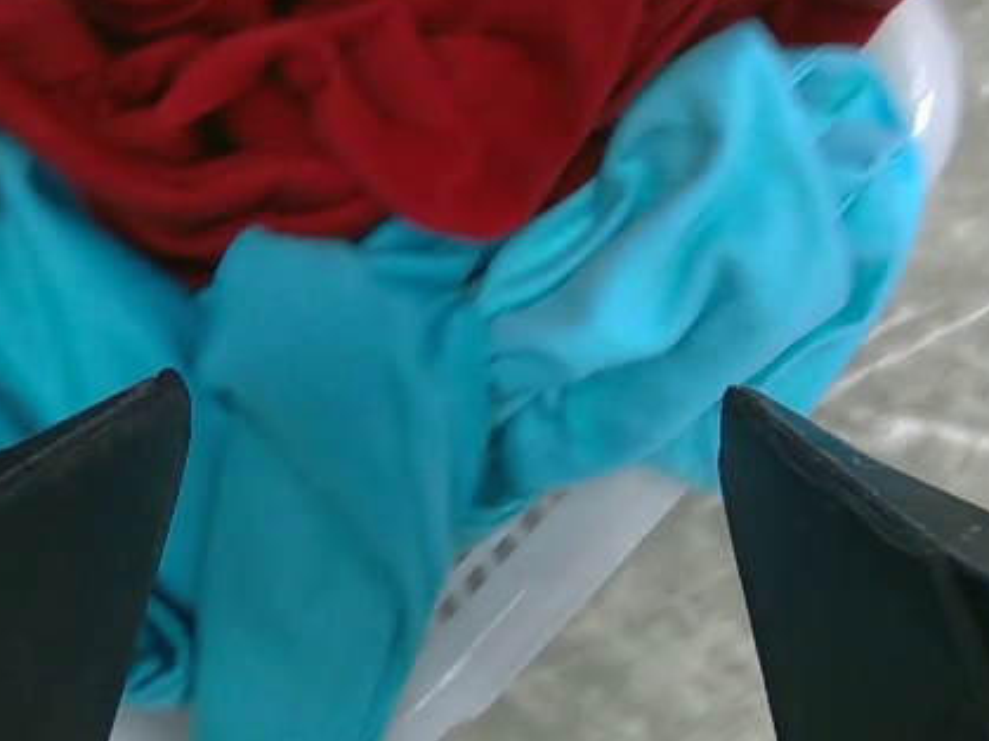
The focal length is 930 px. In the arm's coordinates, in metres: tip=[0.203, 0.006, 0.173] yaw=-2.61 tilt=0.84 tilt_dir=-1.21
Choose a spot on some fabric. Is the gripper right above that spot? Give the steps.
Fabric: pixel (319, 22)
Going straight down, the gripper lands at: (414, 358)
Error right in the picture: about -0.021 m
Error up in the picture: about 0.070 m
Picture right, in the arm's axes = (cos(yaw), sin(yaw)) = (cos(-2.61), sin(-2.61)) = (-0.862, -0.507)
Picture up, in the arm's axes = (-sin(yaw), cos(yaw)) = (0.507, -0.862)
Move = error right * picture right + error up * picture up = -0.021 * (-0.862, -0.507) + 0.070 * (0.507, -0.862) = (0.054, -0.050) m
New position = tip + move = (0.203, 0.006) + (0.054, -0.050) = (0.257, -0.044) m
Length of the move = sqrt(0.054^2 + (-0.050)^2) = 0.074 m
Lined up (within 0.02 m)? 0.074 >= 0.02, so no
